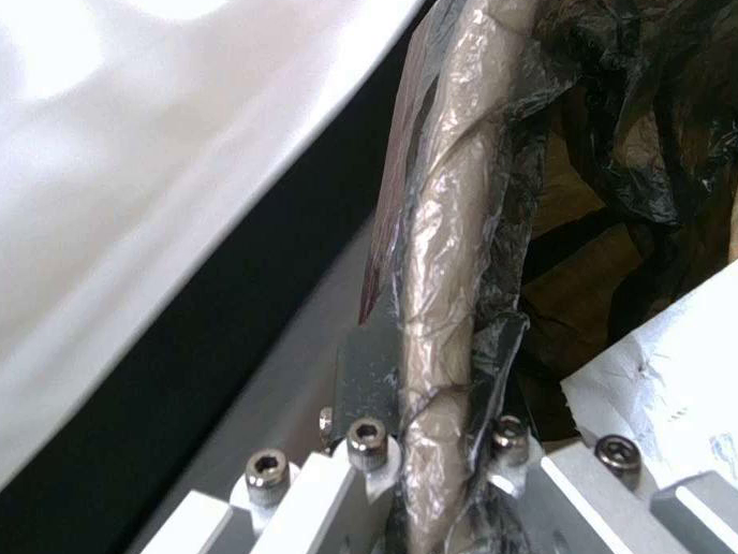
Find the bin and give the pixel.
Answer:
(452, 235)

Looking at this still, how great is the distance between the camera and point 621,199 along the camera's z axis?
223 mm

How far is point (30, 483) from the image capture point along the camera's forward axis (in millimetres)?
216

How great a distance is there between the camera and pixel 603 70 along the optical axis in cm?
19.0

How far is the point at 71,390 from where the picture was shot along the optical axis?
22.9cm

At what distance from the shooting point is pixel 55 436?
8.77 inches

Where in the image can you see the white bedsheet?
(71, 150)

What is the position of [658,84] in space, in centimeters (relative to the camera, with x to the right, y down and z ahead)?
(11.2, -5.6, 20.0)

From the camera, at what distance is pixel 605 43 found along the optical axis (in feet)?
0.591

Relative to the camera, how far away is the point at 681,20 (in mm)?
185

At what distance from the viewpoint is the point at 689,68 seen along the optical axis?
19.9 centimetres

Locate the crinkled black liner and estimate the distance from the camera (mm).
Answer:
(693,10), 182 mm
